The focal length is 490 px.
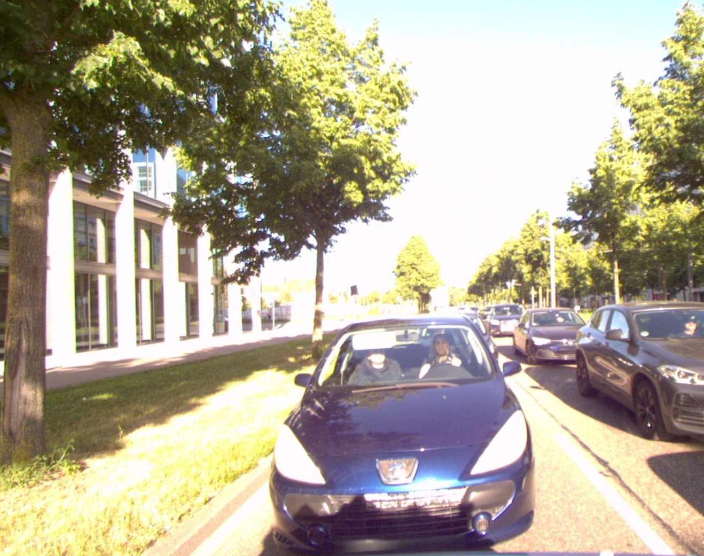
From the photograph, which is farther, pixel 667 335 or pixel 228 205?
pixel 228 205

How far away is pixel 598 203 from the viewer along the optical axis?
22733 millimetres

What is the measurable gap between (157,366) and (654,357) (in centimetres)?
1511

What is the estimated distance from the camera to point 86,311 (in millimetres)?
24999

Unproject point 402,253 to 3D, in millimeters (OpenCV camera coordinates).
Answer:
(5903, -2609, 53432)

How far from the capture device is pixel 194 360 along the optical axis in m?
18.4

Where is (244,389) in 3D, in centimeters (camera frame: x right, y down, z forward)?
(-212, 234, 1059)

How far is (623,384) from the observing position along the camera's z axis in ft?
17.5

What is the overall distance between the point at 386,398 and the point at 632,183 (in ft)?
69.4

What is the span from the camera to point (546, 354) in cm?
1078

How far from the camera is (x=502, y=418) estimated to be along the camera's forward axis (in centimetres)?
320

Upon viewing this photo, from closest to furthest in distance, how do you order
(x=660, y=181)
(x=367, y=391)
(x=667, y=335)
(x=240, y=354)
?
(x=367, y=391) → (x=667, y=335) → (x=660, y=181) → (x=240, y=354)

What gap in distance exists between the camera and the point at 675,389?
436cm

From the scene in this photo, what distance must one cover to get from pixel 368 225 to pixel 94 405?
34.2ft

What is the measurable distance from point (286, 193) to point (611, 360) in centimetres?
898

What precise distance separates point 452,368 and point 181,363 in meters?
14.3

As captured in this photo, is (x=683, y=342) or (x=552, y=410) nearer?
(x=683, y=342)

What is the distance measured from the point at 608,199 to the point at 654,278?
54.7m

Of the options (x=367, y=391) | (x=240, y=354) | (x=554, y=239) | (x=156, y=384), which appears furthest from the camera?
(x=554, y=239)

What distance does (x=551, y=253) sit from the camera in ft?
131

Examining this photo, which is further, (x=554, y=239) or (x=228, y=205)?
(x=554, y=239)

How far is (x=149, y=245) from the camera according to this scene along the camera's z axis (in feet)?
108

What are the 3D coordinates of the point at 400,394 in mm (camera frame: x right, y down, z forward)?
(477, 1088, 4475)
